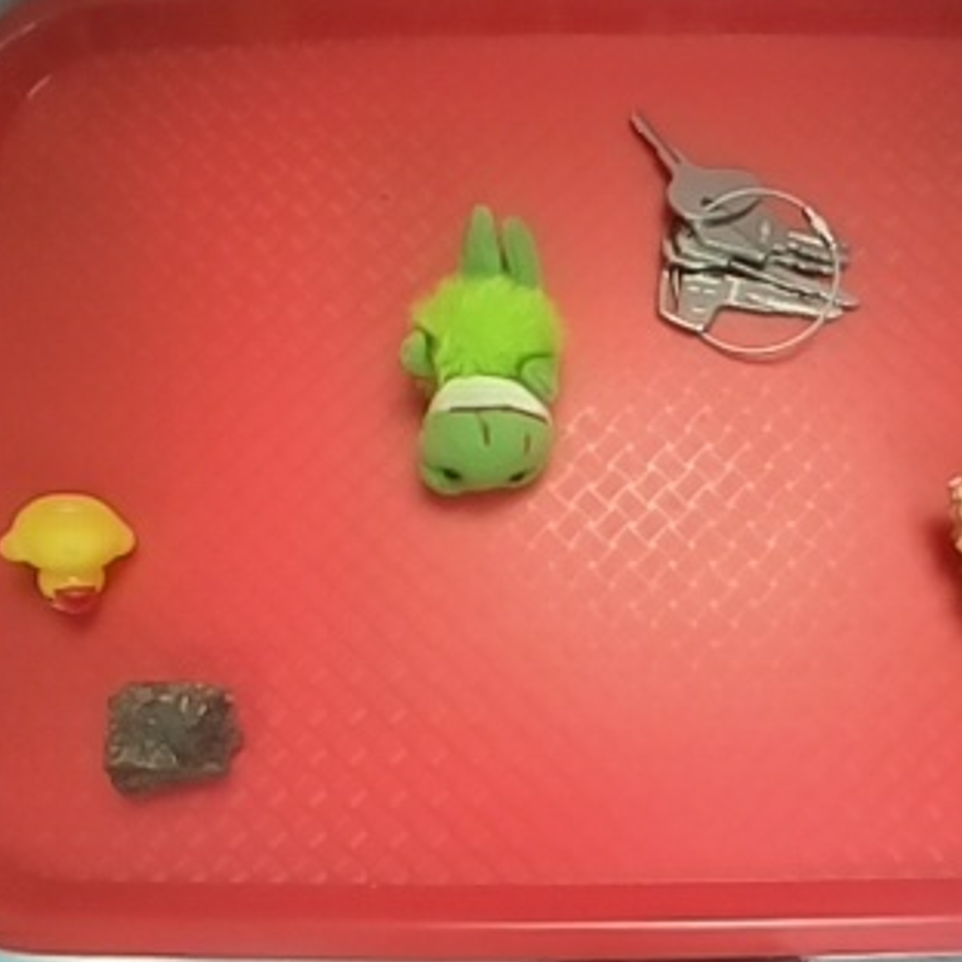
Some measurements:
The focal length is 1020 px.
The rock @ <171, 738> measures 3 centimeters across.
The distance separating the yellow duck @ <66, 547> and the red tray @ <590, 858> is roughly 16 centimeters.
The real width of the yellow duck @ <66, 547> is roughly 3 centimeters.
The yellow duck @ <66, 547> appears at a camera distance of 27 centimeters.
